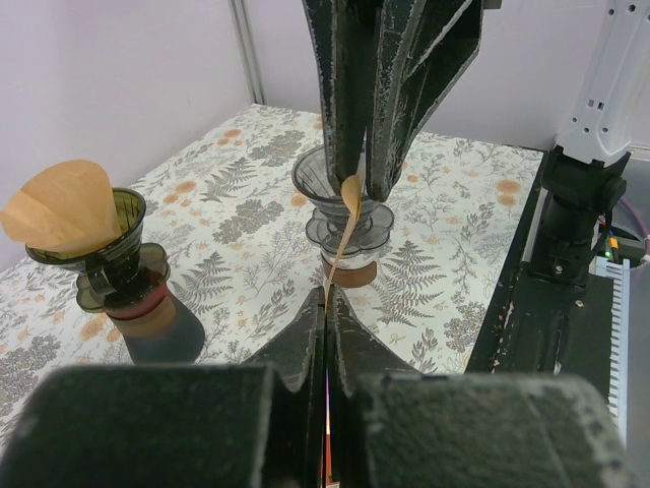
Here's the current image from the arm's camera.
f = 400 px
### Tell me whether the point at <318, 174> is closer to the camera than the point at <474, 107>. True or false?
true

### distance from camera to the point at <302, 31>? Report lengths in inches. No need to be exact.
35

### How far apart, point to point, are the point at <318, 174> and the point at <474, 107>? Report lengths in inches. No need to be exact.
21

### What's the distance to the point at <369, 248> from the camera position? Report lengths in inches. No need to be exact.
16

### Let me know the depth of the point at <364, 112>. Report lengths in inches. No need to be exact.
6

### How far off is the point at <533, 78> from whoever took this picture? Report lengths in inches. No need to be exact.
29

